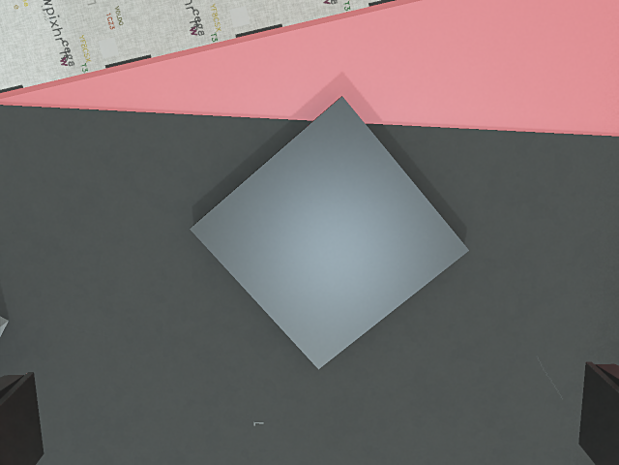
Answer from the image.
Using depth, how far is the surface at [284, 246] from the surface at [93, 356]? Roughly is fine. Tell me briefly.
Best guess: 81 mm.
Distance between the surface at [490, 104] and the tile at [330, 234] please
Roughly is fine. Tell me briefly.
68 mm
What's the z-distance of the tile at [330, 234] from the camera? Roughly is fine. Tell me briefly.
Estimated at 197 mm.
Given 86 mm, is the surface at [110, 271] nearer the camera than that? (Y/N)
N
Estimate, in the real 3D scene, the distance from the surface at [114, 107] to the surface at [110, 271]. Roughly is fine. Tell me briefly.
roughly 56 mm
Estimate depth: the surface at [314, 395]. Roughly is fine. Answer in a sentence.
Its depth is about 217 mm.
How far is the surface at [93, 356] from me, looking through this camera? Roughly is fine. Tell me briefly.
Around 214 mm.
How much distance separates the camera from the surface at [174, 438]? Roughly is fine. Answer in a sentence.
It's roughly 221 mm from the lens.
